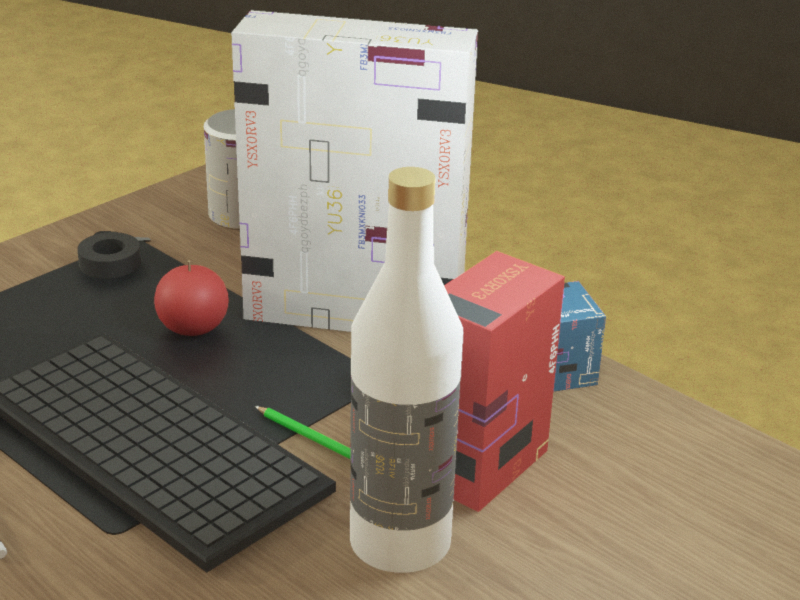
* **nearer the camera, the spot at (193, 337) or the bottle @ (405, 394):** bottle @ (405, 394)
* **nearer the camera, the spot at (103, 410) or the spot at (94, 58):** spot at (103, 410)
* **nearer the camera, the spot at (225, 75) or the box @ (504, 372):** box @ (504, 372)
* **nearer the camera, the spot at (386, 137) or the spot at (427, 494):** spot at (427, 494)
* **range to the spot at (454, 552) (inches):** 39.5
